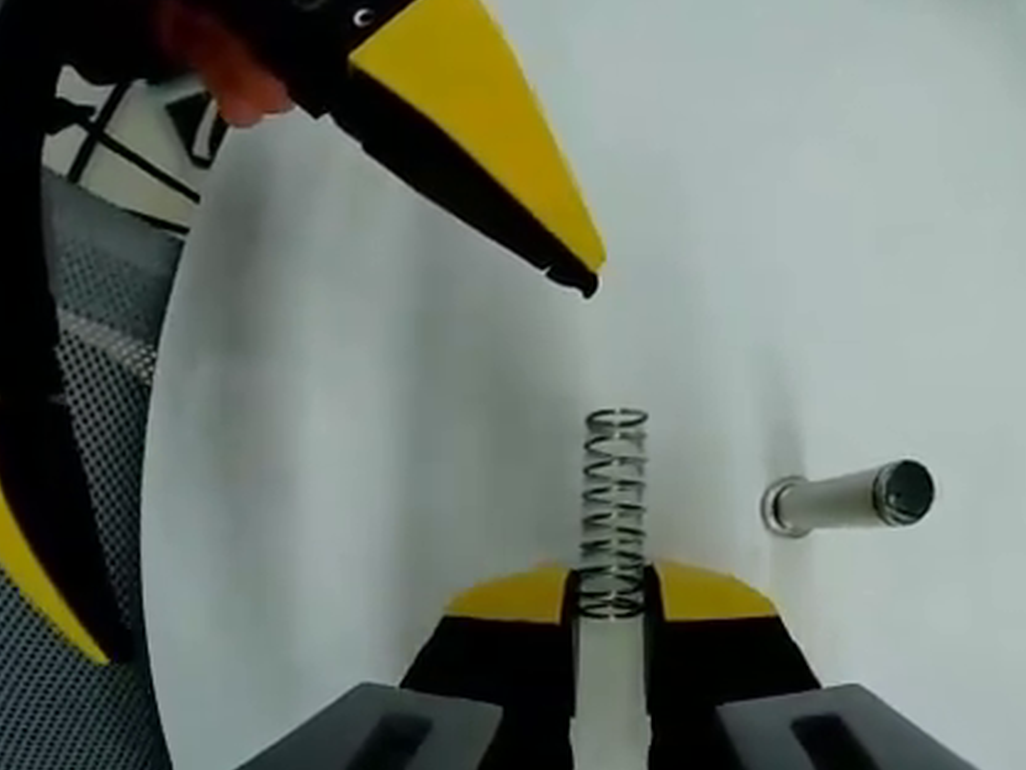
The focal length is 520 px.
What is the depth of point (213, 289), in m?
0.151
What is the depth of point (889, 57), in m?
0.195
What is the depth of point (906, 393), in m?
0.139
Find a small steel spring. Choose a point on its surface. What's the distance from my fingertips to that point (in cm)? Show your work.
Where the fingertips would meet: pixel (609, 577), depth ≈ 12.5 cm
Small steel spring: pixel (612, 561), depth ≈ 12.0 cm
Forward = object depth - fingertip depth = 12.0 - 12.5 = -0.5 cm
Right of the fingertips ≈ 0.1 cm
Down from the fingertips ≈ -0.7 cm
Distance = √(forward² + right² + down²) = √((-0.5)² + 0.1² + (-0.7)²) = 0.9 cm
